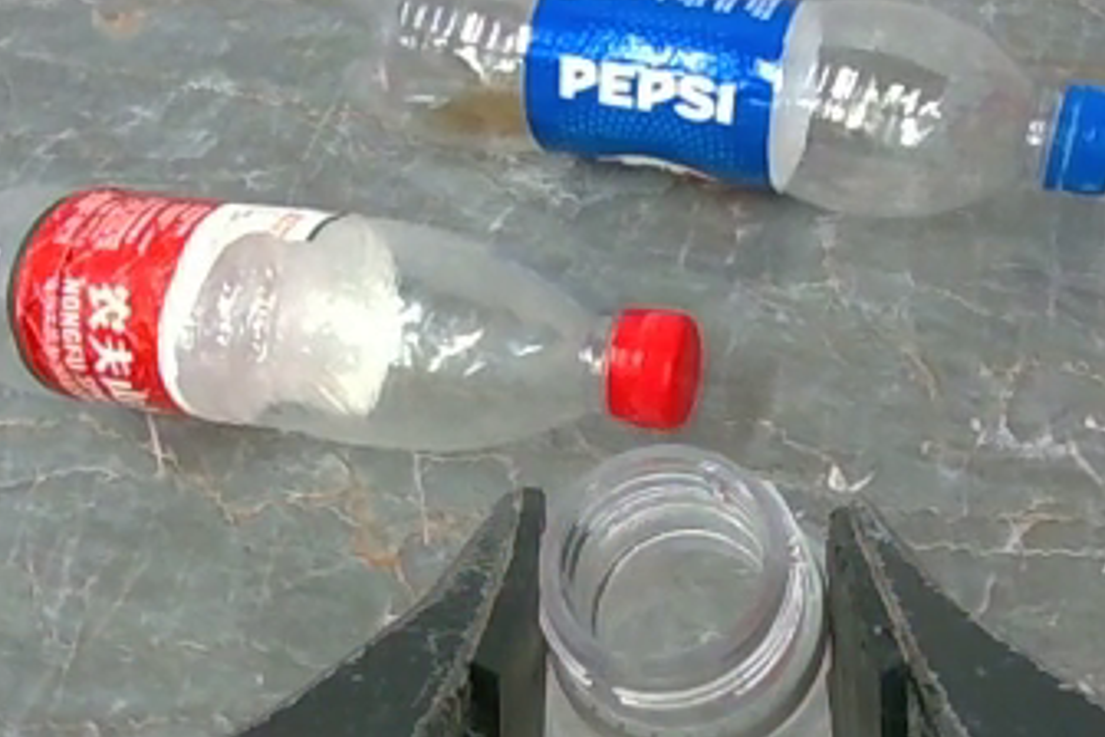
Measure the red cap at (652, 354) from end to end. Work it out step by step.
Physical span ≈ 3.0 cm
Endpoints: (652, 310), (652, 426)
Span in pixels = 426 - 310 = 116 px
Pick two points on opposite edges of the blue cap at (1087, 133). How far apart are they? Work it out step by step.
Physical span ≈ 2.9 cm
Endpoints: (1076, 191), (1097, 88)
Span in pixels = √((1097 - 1076)² + (191 - 88)²) = 105 px
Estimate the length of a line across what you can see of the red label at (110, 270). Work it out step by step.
Physical span ≈ 5.9 cm
Endpoints: (86, 400), (125, 193)
Span in pixels = √((125 - 86)² + (400 - 193)²) = 211 px
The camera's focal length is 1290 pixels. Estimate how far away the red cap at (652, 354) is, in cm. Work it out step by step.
Distance = focal length × physical span / span in pixels = 1290 × 3.0 / 116 = 33.4 cm
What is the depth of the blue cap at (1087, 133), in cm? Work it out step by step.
Distance = focal length × physical span / span in pixels = 1290 × 2.9 / 105 = 35.6 cm
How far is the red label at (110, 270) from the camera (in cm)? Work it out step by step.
Distance = focal length × physical span / span in pixels = 1290 × 5.9 / 211 = 36.1 cm
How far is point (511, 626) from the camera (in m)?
0.110
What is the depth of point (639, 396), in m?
0.333
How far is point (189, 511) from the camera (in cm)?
37.8
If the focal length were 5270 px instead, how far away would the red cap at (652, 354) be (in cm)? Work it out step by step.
Distance = focal length × physical span / span in pixels = 5270 × 3.0 / 116 = 136.3 cm
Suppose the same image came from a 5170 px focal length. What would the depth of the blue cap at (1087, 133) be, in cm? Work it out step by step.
Distance = focal length × physical span / span in pixels = 5170 × 2.9 / 105 = 142.8 cm
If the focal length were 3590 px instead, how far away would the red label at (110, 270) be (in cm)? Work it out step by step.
Distance = focal length × physical span / span in pixels = 3590 × 5.9 / 211 = 100.4 cm
